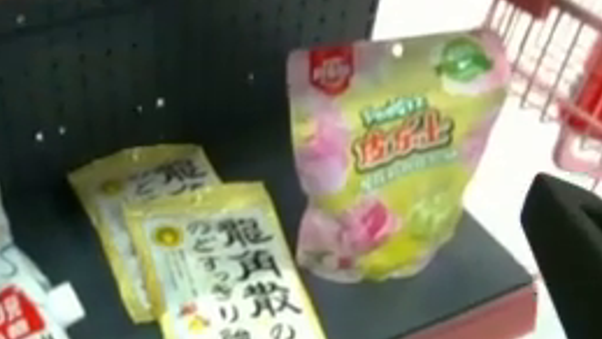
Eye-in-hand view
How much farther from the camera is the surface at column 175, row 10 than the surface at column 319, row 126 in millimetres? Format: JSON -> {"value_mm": 87}
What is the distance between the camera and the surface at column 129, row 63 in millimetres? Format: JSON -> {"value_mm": 668}
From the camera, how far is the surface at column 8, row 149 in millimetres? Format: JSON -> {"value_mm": 649}
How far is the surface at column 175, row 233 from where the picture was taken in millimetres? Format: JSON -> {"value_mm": 634}
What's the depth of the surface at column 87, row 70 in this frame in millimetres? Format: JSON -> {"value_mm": 648}
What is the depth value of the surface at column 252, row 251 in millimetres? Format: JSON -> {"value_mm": 636}
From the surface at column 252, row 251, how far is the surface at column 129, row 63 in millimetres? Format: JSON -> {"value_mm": 199}
